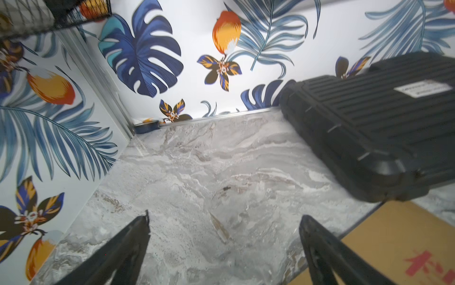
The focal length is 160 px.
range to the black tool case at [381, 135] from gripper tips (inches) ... 10
